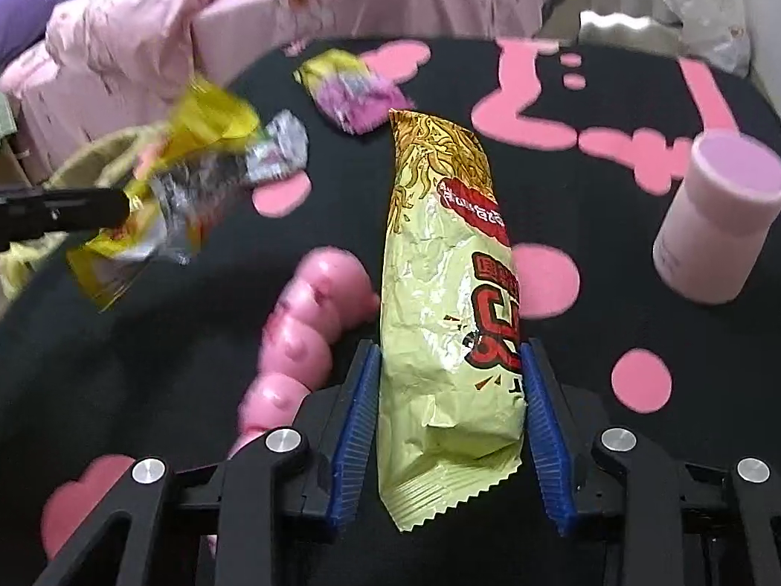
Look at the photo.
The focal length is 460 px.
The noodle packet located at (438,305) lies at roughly 12.4 cm from the camera.
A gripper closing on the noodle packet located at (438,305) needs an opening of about 3.9 cm.
